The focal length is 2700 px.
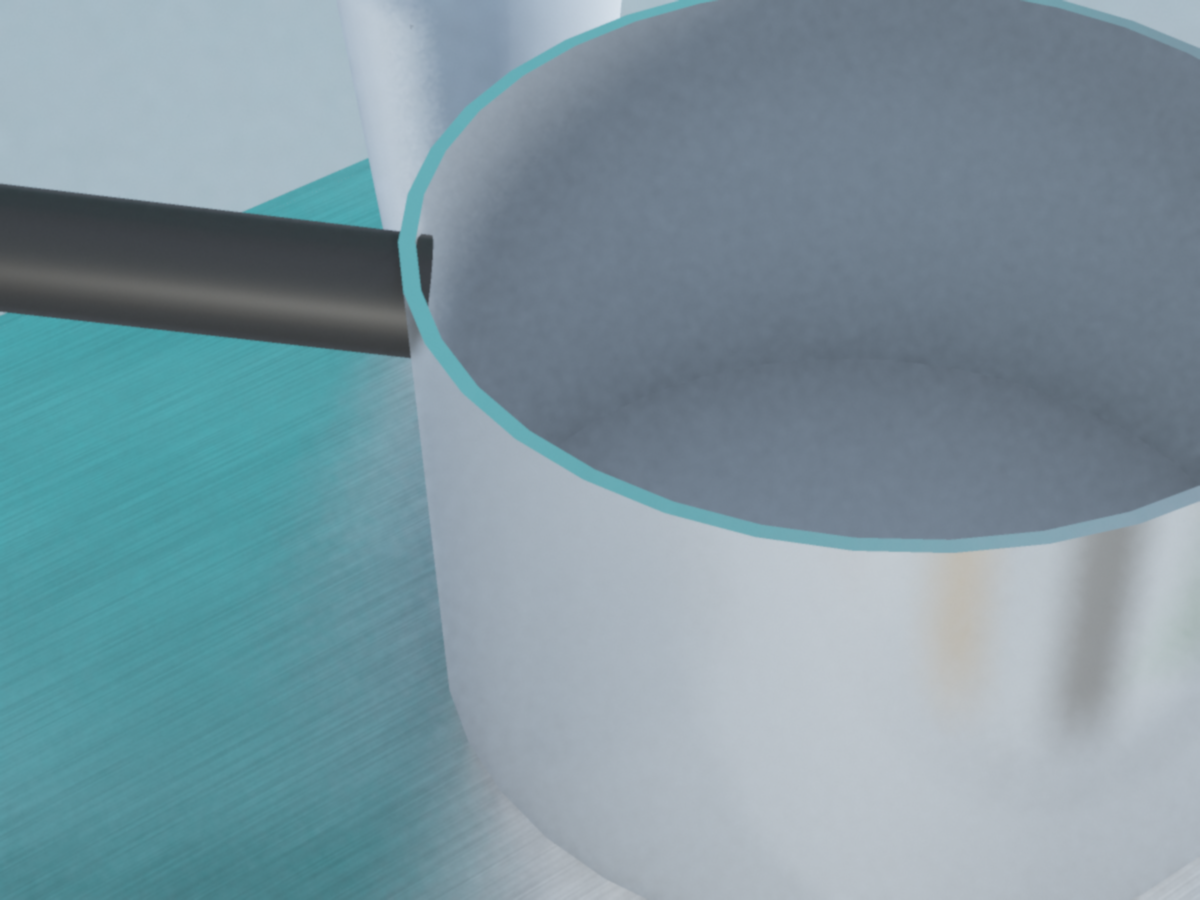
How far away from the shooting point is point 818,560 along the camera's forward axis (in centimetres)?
40.6

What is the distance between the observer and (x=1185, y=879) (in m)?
0.477

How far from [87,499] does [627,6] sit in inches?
98.06

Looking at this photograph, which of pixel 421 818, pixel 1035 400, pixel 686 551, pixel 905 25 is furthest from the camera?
pixel 1035 400

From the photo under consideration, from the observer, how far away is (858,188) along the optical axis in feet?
1.836

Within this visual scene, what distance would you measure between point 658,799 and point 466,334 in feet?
0.351

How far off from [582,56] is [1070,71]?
0.096m

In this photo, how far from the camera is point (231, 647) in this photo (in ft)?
1.729

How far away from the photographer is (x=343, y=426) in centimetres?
57.9

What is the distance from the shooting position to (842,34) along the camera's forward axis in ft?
1.763

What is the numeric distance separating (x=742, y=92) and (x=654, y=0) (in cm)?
250.1

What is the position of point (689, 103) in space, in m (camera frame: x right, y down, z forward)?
(0.018, -0.069, 0.539)

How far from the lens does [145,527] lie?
555 millimetres

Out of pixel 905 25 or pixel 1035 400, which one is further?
pixel 1035 400

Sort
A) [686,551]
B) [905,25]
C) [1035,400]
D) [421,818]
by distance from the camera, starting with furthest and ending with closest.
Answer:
[1035,400]
[905,25]
[421,818]
[686,551]

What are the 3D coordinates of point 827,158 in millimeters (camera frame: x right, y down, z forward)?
(47, -60, 555)

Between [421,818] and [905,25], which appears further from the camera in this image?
[905,25]

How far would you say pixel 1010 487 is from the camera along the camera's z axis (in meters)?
0.553

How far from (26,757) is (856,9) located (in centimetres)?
21.6

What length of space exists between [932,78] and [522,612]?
15.7 cm

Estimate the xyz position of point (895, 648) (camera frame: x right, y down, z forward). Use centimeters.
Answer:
(4.6, 3.1, 41.6)

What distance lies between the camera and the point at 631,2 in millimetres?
3004
